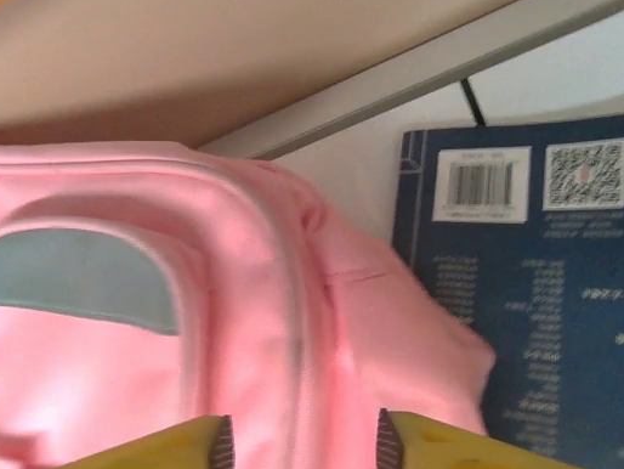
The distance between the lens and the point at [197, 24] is 20.1 centimeters.
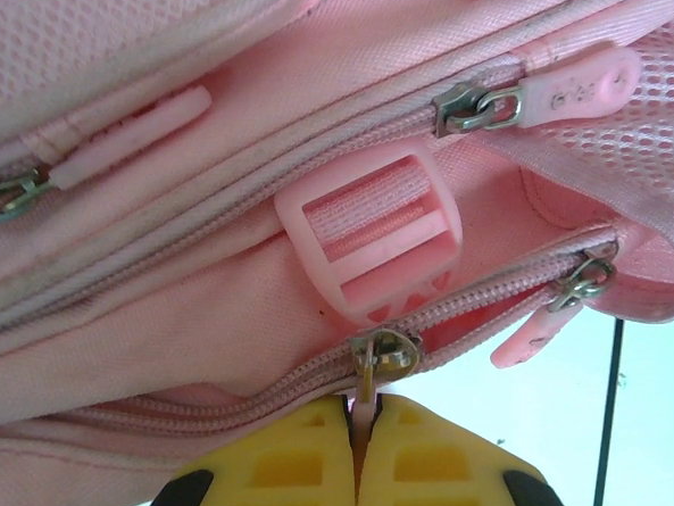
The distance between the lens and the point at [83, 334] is 7.9 centimeters.
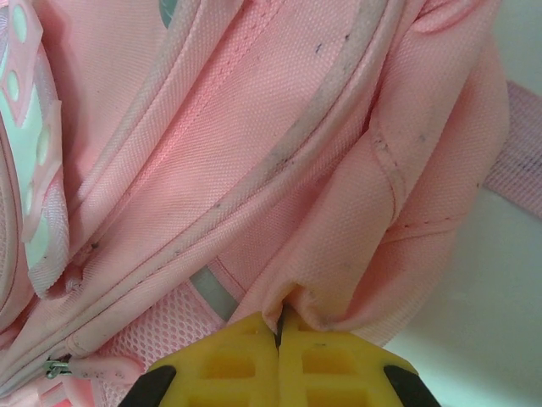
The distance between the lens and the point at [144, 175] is 11.2 centimeters.
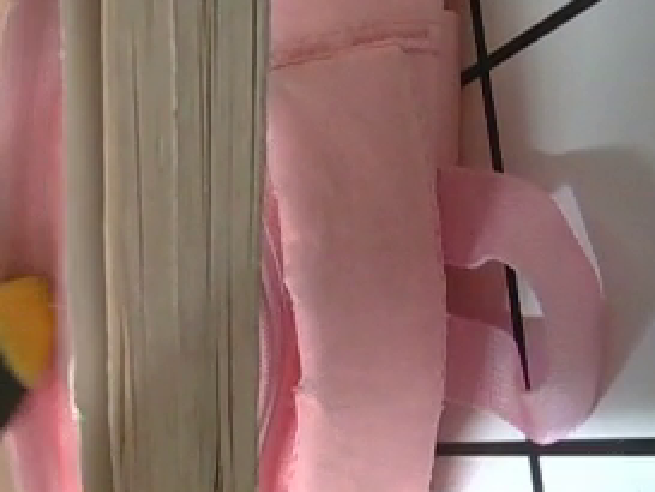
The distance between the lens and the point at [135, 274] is 6.3 centimeters.
